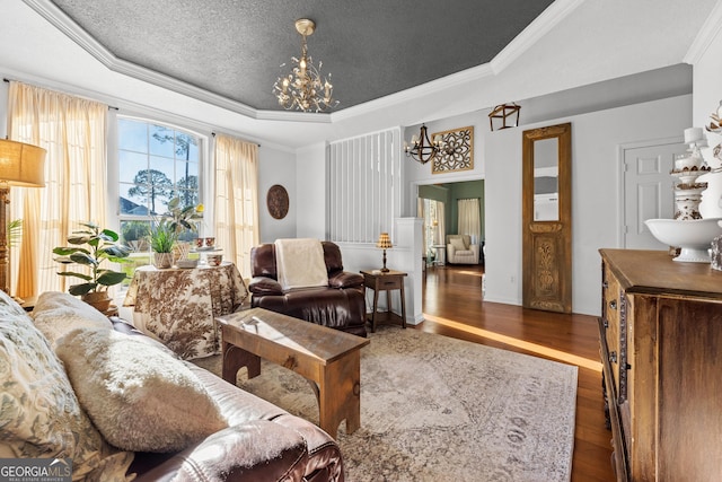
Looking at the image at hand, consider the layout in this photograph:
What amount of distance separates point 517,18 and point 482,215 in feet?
27.5

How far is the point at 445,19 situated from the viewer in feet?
7.21

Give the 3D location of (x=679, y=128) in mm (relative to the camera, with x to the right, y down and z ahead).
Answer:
(3726, -1319, 3582)

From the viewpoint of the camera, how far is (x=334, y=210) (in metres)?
4.96

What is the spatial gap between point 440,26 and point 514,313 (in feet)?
11.7

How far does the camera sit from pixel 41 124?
2.75 m

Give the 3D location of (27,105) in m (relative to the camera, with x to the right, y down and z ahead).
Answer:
(-2.91, -1.18, 2.68)

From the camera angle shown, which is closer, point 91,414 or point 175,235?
point 91,414

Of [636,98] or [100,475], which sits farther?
[636,98]

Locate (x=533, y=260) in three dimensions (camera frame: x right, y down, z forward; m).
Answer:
(2.52, 0.28, 4.49)

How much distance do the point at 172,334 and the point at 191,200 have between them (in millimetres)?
1985

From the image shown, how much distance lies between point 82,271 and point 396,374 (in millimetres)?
3145

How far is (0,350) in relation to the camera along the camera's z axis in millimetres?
558

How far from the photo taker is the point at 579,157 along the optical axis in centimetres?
417

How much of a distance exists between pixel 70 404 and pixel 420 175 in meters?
5.99

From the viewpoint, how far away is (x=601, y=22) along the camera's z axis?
212 centimetres

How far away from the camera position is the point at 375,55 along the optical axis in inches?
105

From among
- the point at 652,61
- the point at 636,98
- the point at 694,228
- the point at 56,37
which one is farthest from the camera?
the point at 636,98

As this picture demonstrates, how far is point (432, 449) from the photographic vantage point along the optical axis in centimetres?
159

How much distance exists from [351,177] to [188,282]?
2.76 metres

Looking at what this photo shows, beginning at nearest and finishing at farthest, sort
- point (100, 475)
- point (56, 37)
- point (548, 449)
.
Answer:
point (100, 475), point (548, 449), point (56, 37)

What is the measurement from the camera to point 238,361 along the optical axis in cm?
219
